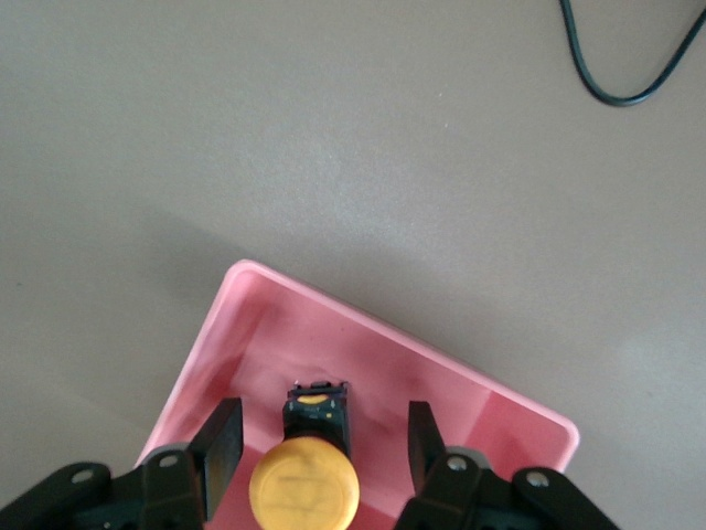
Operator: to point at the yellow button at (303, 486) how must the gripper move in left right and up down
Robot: Left 0.007 meters, down 0.013 meters.
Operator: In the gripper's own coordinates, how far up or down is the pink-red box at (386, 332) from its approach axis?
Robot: Up 0.030 meters.
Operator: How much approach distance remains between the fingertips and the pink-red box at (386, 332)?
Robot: 0.018 meters.
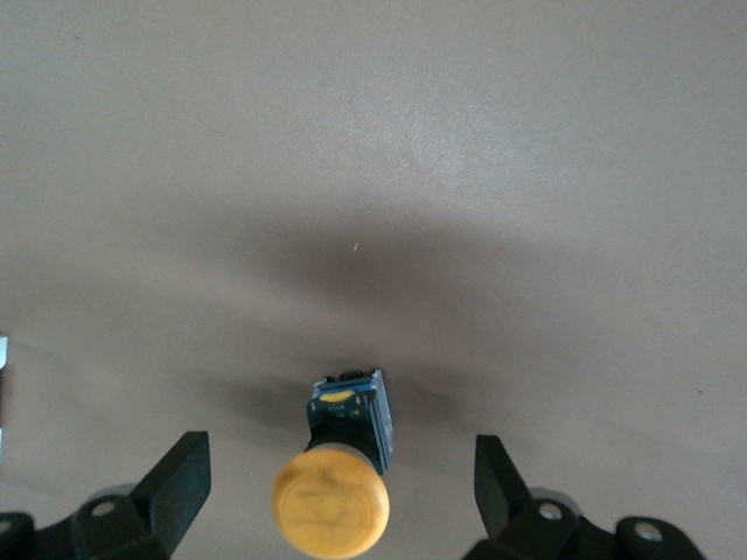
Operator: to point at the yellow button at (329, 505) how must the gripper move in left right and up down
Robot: Left 0.004 meters, down 0.007 meters.
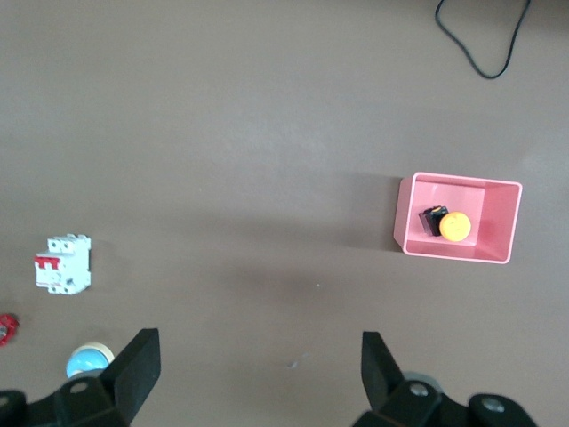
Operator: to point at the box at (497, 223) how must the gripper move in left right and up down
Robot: Right 0.312 meters, up 0.010 meters.
